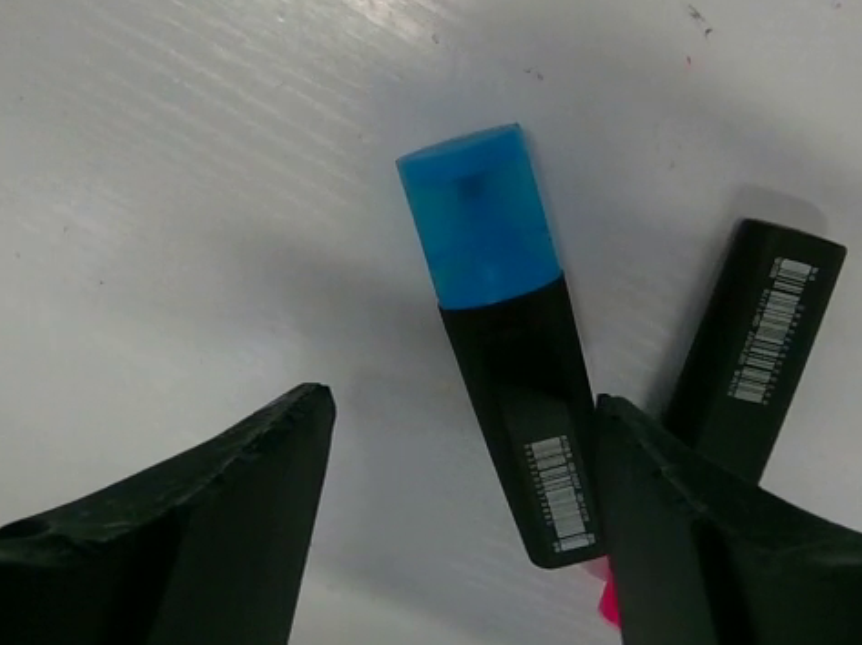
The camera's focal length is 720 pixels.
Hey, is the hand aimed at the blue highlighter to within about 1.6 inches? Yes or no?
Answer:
Yes
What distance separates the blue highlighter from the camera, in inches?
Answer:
6
